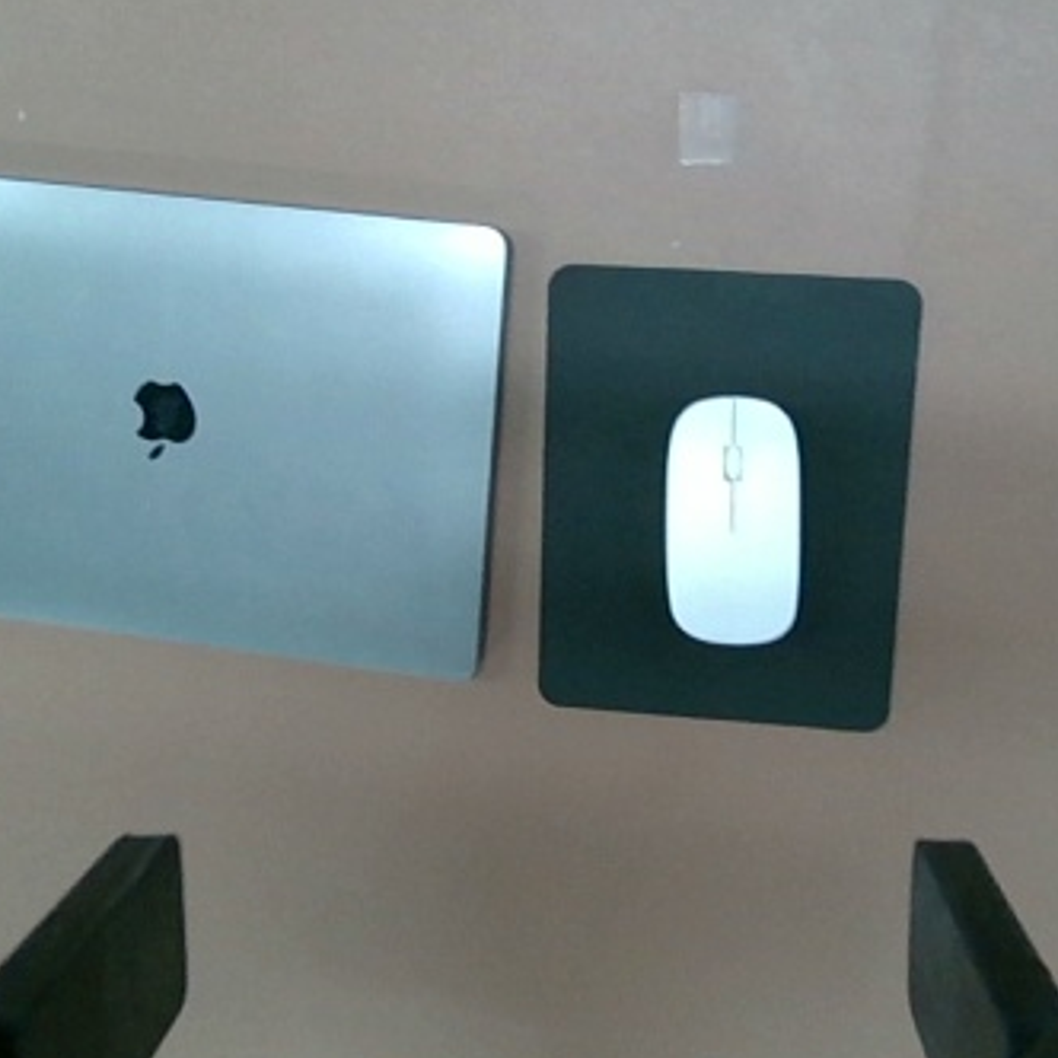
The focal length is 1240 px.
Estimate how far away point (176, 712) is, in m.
0.607
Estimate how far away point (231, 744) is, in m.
0.607
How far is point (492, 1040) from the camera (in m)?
0.621
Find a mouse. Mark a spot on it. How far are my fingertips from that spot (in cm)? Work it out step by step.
Where the fingertips would meet: pixel (550, 869), depth ≈ 16.4 cm
Mouse: pixel (734, 454), depth ≈ 54.4 cm
Forward = object depth − fingertip depth = 54.4 − 16.4 = 38.0 cm
Right of the fingertips ≈ 5.7 cm
Down from the fingertips ≈ -4.0 cm
Straight-line distance = √(forward² + right² + down²) = √(38.0² + 5.7² + (-4.0)²) = 38.6 cm
